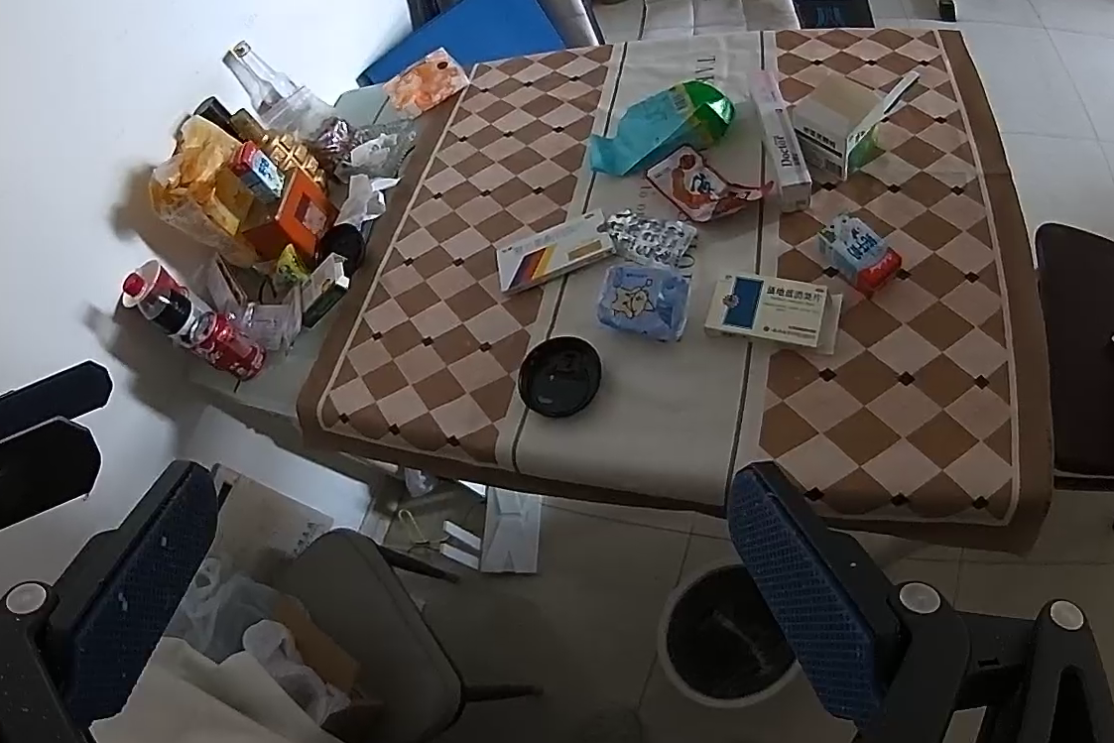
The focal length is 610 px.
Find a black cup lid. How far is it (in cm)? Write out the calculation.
Position in the image: (559, 377)
Edges: (519, 377), (602, 377)
Span in pixels = 602 - 519 = 83 px
Physical span ≈ 8.9 cm
Depth = focal length * physical span / span in pixels = 610 * 8.9 / 83 = 65.4 cm
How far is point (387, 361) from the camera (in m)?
0.752
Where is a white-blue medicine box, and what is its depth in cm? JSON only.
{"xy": [773, 312], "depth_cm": 55.2}
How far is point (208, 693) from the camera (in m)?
0.633
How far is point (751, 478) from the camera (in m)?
0.099
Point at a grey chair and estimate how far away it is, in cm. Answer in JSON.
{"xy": [369, 630], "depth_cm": 83.4}
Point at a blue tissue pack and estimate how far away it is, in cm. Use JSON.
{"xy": [642, 303], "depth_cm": 61.4}
